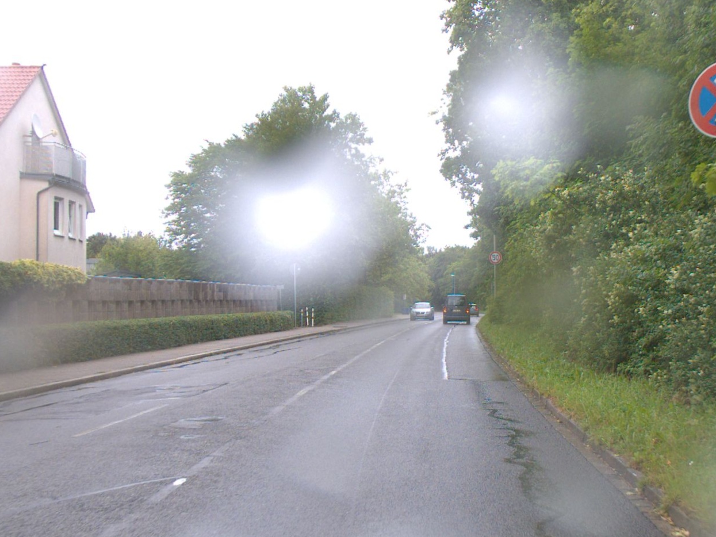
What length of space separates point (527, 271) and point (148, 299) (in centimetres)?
1217

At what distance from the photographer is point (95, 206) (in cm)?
4220

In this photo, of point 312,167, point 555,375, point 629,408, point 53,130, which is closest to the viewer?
point 629,408

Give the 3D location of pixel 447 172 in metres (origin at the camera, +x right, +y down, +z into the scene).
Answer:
(3.18, -3.24, 33.00)

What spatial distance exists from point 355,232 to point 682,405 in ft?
149

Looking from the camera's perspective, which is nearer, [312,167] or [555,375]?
[555,375]

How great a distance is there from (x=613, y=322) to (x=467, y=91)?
74.4 feet

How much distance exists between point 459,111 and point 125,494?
1059 inches

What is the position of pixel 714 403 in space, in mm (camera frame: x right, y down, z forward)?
(3604, 1307, 9119)

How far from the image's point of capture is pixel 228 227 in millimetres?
58000

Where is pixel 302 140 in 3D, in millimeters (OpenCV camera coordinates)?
(-3207, -7085, 54673)

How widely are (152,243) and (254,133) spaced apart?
512 inches

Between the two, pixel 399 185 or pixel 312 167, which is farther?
pixel 399 185

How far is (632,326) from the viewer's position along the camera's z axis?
1391 centimetres

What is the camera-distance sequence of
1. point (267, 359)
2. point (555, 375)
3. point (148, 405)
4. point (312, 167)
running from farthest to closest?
point (312, 167), point (267, 359), point (555, 375), point (148, 405)

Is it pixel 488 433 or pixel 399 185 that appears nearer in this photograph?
pixel 488 433

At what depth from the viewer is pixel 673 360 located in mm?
12380

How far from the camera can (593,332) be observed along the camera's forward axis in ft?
46.4

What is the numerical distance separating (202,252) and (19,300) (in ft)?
123

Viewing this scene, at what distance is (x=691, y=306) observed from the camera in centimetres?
1017

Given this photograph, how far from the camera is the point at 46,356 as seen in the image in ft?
69.4

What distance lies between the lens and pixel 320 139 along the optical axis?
55857mm

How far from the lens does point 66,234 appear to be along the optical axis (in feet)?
118
